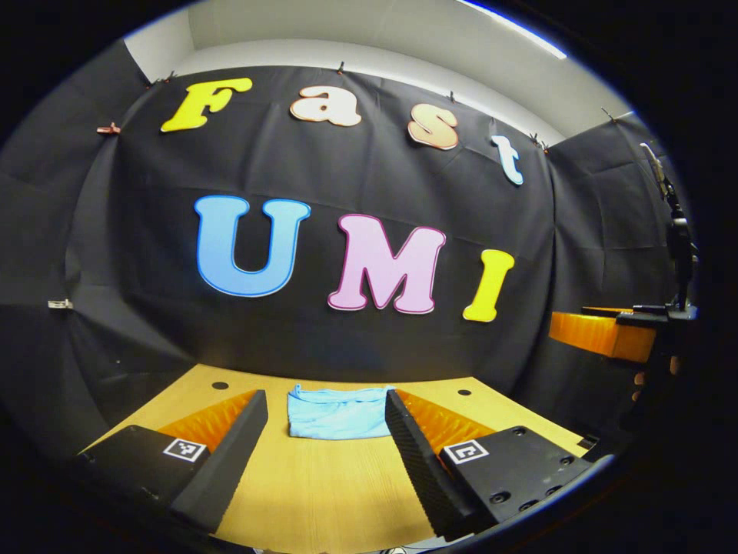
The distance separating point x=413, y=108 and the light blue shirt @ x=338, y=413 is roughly 46.8 inches.
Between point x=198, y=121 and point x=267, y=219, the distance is 20.6 inches.
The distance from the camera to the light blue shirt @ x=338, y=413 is 23.8 inches.
